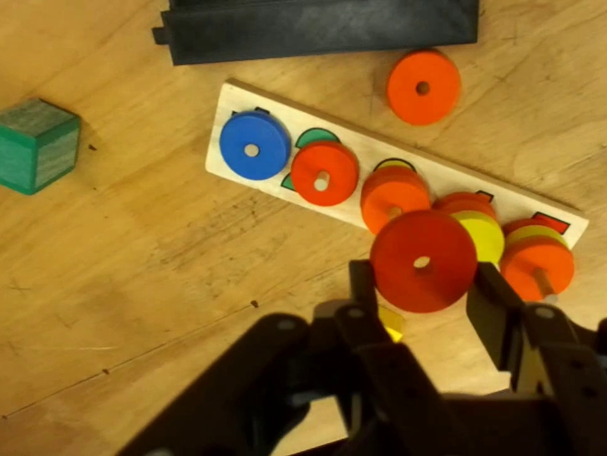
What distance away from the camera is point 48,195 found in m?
0.32

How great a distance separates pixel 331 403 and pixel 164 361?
138 mm

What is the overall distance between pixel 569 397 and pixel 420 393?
1.09 inches

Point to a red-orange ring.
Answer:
(418,288)

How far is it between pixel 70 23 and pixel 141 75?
0.04 m

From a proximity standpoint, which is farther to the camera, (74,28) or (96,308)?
(96,308)

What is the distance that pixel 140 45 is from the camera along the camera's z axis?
25.6cm

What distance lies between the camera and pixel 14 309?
0.38 meters

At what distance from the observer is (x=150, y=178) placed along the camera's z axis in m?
0.30

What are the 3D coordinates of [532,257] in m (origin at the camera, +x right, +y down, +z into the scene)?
(0.121, 0.016, 0.237)

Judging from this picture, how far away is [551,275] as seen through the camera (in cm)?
24.1

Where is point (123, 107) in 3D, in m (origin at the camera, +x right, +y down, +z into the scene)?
(-0.102, -0.069, 0.275)

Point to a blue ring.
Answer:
(239,149)

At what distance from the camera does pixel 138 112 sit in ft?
0.90

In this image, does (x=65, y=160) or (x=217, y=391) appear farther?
(x=65, y=160)

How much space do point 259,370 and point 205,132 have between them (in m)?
0.20

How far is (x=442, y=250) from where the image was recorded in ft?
0.49

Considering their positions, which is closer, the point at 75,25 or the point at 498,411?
the point at 498,411

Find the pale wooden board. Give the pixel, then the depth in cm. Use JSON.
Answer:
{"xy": [515, 206], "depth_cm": 25.4}

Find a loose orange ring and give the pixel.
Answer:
[432, 107]

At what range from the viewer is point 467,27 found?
0.693 ft
